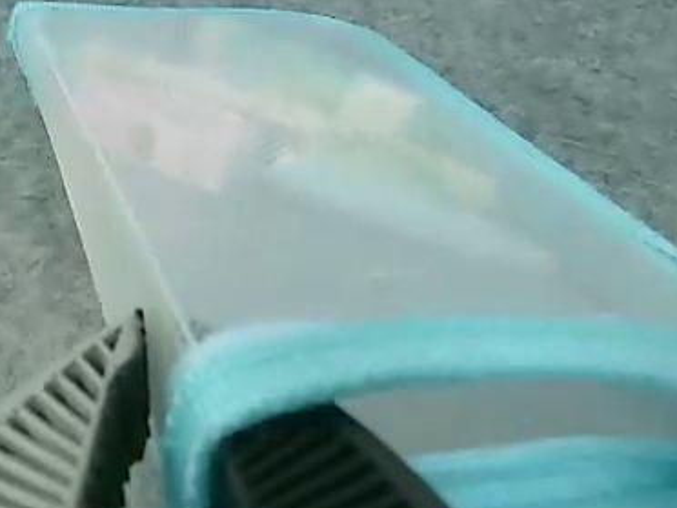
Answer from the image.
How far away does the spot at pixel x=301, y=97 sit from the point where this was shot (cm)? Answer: 25.3 cm
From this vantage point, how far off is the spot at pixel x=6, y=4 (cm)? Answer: 27.3 cm
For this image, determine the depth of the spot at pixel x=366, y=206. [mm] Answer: 225 mm
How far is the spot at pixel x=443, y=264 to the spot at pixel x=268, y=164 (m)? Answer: 0.055 m
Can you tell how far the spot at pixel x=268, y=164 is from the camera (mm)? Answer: 227 mm
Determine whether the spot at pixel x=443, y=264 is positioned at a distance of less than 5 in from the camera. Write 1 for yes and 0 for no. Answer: 0
